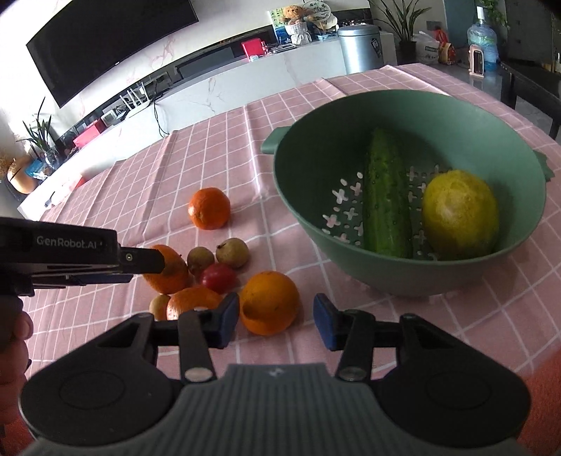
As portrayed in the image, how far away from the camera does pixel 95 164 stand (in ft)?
5.087

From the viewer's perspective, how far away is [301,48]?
4.274 ft

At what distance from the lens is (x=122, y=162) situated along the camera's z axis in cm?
52.7

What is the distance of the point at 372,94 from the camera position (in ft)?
0.691

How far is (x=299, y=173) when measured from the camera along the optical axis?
0.651ft

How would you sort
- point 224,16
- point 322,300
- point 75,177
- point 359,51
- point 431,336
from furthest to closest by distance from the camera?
1. point 75,177
2. point 224,16
3. point 359,51
4. point 322,300
5. point 431,336

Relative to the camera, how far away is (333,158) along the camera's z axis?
23.1 cm

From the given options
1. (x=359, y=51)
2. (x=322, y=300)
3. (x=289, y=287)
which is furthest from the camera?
(x=359, y=51)

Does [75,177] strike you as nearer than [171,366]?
No

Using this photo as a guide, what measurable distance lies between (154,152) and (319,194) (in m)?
0.416

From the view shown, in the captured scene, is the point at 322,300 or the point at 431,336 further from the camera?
the point at 322,300

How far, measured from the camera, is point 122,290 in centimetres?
25.3

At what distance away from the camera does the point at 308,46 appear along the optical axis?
51.01 inches

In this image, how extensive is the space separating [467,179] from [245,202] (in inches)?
8.52

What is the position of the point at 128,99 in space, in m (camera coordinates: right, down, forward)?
(-1.070, -0.980, 1.478)

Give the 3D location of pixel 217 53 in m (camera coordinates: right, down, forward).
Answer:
(-0.415, -1.272, 1.473)

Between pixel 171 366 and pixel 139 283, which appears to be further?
pixel 139 283

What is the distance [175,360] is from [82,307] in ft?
0.585

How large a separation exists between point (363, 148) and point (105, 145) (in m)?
1.869

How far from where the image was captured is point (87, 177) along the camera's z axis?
1.599 metres

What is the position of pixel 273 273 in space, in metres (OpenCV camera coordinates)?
(-0.002, 0.024, 0.175)

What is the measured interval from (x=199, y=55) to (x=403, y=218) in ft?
6.165

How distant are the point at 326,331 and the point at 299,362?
79 mm
